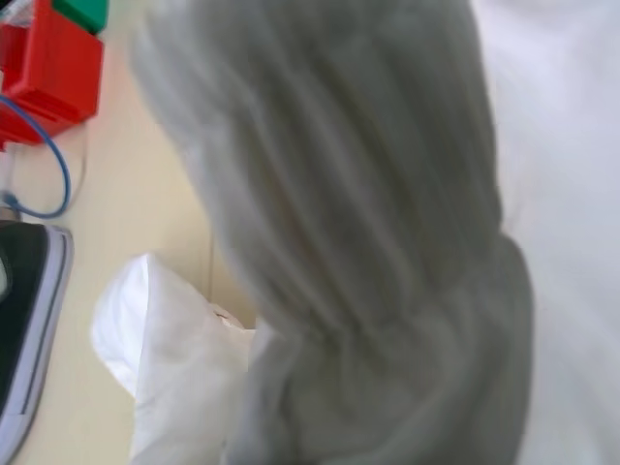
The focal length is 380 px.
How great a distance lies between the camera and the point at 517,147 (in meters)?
0.19

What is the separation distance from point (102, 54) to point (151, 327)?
0.41 metres

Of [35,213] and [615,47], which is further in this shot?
[35,213]

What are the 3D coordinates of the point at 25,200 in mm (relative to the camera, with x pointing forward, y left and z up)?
(470, 352, 44)

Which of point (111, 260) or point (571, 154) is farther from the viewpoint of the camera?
point (111, 260)

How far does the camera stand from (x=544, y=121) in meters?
0.18

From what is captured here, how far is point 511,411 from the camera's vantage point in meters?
0.15

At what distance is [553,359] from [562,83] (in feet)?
0.43

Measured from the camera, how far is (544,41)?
7.52 inches

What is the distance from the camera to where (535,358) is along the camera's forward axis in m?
0.16

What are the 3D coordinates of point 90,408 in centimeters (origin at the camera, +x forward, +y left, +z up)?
(32.8, 18.9, -15.1)

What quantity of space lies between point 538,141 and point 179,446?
212mm

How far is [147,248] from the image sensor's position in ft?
1.08

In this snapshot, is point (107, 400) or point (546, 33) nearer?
point (546, 33)

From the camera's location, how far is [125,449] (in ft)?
0.97

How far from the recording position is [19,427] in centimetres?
35.9

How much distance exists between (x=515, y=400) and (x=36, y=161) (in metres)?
0.56

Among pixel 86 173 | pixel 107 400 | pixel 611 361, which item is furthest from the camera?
pixel 86 173

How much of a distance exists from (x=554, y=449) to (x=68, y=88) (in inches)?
19.62

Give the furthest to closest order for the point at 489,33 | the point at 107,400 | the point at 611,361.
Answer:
the point at 107,400
the point at 489,33
the point at 611,361

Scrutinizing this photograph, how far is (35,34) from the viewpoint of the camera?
0.38 meters

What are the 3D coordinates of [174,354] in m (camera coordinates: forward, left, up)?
(0.168, 0.059, -0.053)

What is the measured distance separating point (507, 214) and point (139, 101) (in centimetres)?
36.0
